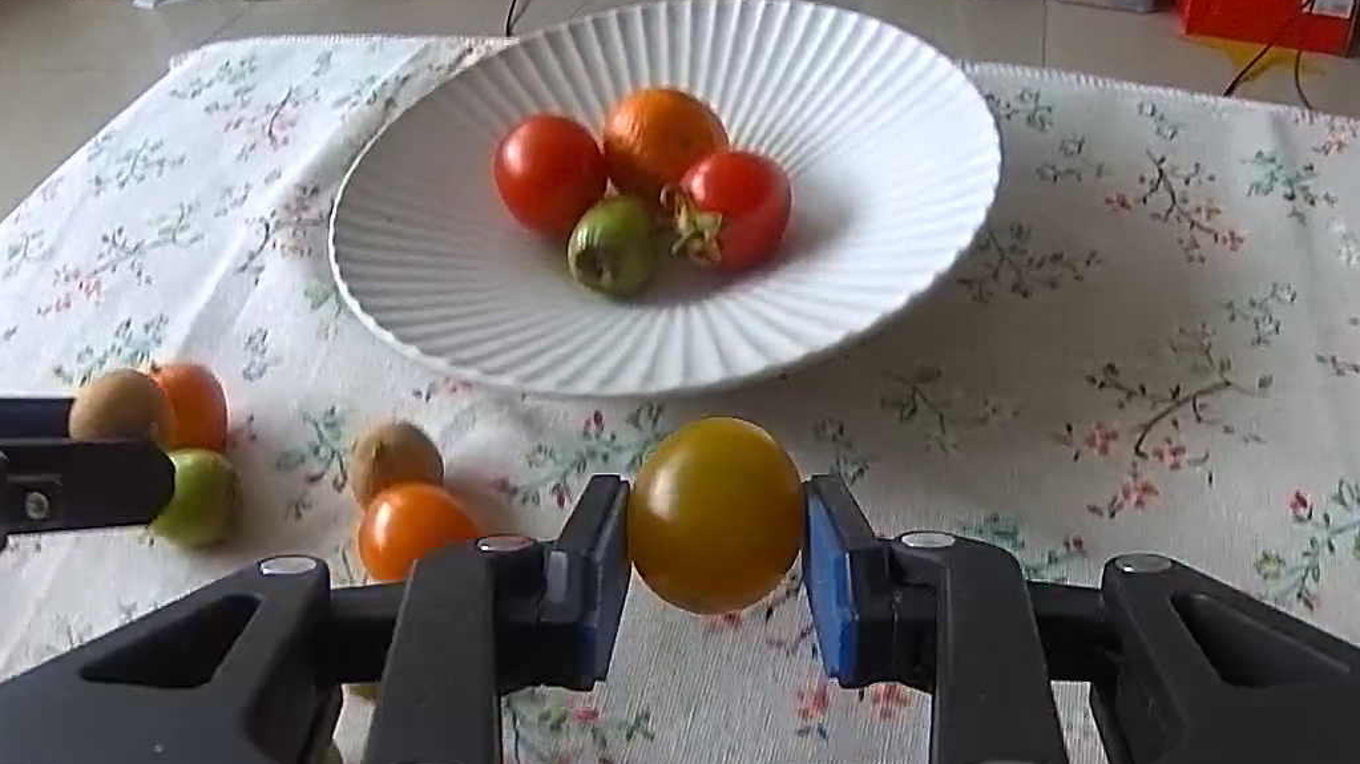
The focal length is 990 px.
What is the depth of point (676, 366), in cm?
24.5
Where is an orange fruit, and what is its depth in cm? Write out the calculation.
Position in the image: (658, 132)
Edges: (610, 173), (700, 101)
Size in the image = √((700 - 610)² + (173 - 101)²) = 115 px
Physical size ≈ 3.8 cm
Depth = focal length · physical size / size in the image = 990 · 3.8 / 115 = 32.7 cm
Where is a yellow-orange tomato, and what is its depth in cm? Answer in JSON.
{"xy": [407, 521], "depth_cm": 22.8}
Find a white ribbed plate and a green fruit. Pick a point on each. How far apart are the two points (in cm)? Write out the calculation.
White ribbed plate: pixel (888, 144), depth ≈ 32.0 cm
Green fruit: pixel (614, 251), depth ≈ 29.7 cm
Offset across the image ≈ 9.4 cm
Depth offset = 32.0 - 29.7 = 2.3 cm
Distance = √(offset across the image² + depth offset²) = √(9.4² + 2.3²) = 9.7 cm
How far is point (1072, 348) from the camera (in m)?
0.289
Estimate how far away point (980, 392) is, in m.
0.280
